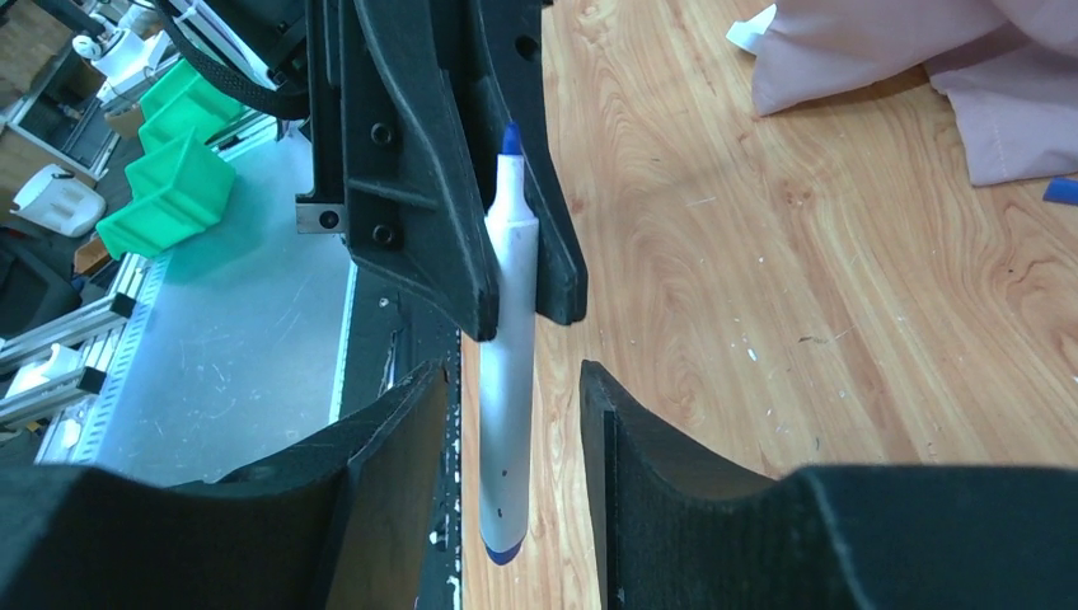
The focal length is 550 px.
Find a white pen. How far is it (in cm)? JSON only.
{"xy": [506, 355], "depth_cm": 12.0}
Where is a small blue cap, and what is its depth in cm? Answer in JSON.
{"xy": [510, 140], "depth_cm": 12.0}
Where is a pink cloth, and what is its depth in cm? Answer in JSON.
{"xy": [993, 47], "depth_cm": 35.3}
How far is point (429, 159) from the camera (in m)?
0.126
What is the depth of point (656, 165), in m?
0.452
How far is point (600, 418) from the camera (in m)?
0.101
